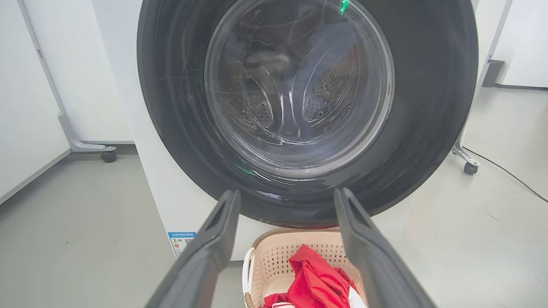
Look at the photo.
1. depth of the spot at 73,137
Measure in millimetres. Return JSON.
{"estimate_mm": 1060}
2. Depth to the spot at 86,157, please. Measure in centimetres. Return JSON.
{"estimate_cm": 111.2}
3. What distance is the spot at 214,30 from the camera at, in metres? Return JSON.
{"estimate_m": 0.366}
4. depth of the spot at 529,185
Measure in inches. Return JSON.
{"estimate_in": 36.4}
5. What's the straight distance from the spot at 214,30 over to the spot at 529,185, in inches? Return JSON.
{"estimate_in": 51.7}
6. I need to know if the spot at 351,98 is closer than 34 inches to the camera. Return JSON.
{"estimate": true}
